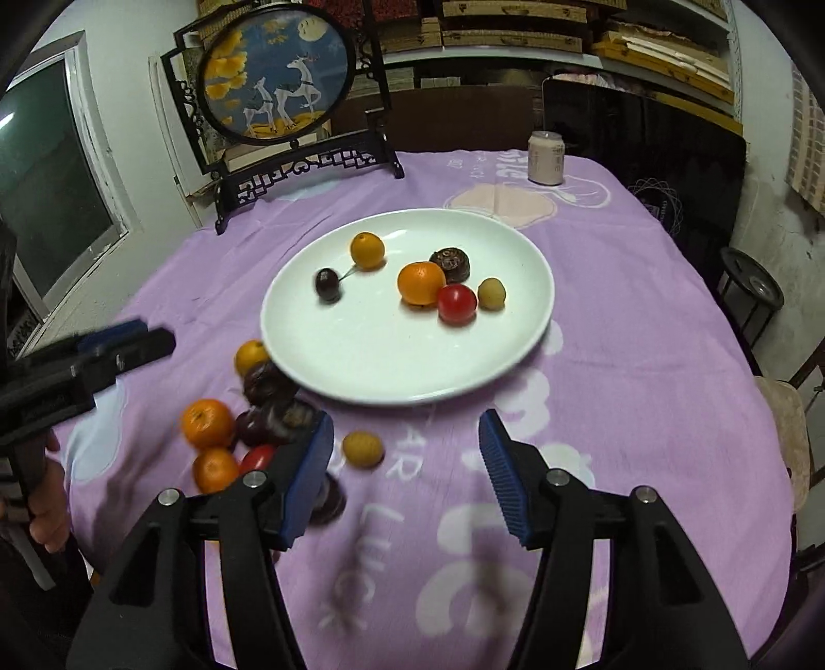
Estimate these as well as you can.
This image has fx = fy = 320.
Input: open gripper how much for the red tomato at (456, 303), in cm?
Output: 3.2 cm.
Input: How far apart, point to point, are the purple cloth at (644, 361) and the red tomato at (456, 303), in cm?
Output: 16.5 cm.
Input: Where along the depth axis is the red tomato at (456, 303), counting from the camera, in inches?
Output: 9.6 in.
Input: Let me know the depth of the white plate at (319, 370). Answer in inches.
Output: 9.5 in.
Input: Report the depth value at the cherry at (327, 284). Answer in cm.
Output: 28.4 cm.
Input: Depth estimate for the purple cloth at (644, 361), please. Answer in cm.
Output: 20.5 cm.
